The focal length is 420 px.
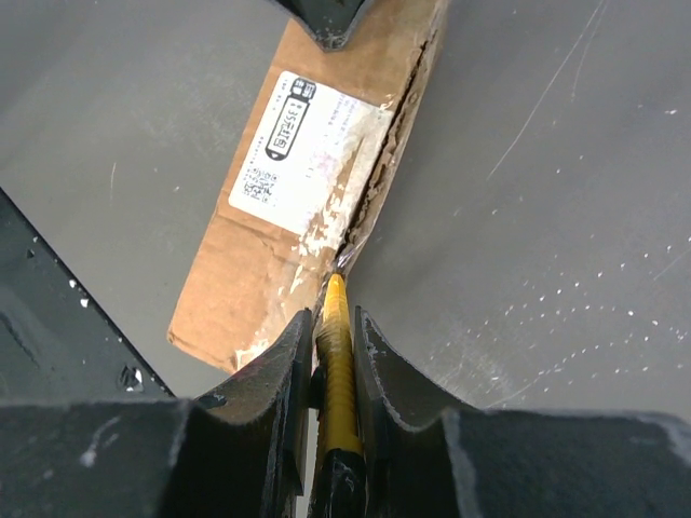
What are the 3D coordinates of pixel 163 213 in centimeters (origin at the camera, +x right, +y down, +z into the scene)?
(-13.1, -3.6, 30.3)

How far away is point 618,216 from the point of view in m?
0.270

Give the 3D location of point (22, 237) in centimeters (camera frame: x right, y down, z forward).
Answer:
(-24.2, -1.9, 31.3)

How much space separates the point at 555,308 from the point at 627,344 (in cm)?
5.1

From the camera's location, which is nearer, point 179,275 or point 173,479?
point 173,479

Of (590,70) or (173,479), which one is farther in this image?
(590,70)

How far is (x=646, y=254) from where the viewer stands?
26.8 cm

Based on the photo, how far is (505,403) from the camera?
278mm

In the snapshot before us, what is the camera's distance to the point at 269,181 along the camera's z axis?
8.53 inches

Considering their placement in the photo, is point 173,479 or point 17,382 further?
point 17,382

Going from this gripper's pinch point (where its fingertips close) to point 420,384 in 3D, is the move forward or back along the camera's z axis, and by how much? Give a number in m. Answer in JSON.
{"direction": "back", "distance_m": 0.064}

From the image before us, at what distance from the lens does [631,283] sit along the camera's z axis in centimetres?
26.9

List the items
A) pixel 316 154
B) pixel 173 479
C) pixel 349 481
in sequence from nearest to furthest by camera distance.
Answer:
pixel 173 479, pixel 349 481, pixel 316 154

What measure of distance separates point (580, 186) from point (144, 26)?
324 mm

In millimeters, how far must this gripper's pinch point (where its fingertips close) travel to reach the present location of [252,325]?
81

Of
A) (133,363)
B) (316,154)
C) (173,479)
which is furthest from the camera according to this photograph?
(133,363)

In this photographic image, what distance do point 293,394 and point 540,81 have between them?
0.912 feet

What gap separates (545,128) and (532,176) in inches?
1.26

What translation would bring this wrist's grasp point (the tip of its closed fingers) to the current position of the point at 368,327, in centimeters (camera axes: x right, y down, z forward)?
(1.1, -0.1, -2.4)

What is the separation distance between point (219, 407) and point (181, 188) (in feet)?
0.859

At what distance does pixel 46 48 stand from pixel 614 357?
0.456m

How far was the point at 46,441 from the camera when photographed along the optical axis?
32mm

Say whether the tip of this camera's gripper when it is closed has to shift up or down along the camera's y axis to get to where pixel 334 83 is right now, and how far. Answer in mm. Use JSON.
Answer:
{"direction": "up", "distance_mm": 111}

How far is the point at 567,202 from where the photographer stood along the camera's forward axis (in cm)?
27.3

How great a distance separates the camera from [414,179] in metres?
0.283

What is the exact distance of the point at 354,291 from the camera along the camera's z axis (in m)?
0.288

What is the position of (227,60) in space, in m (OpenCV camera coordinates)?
(-0.083, -0.142, 0.297)
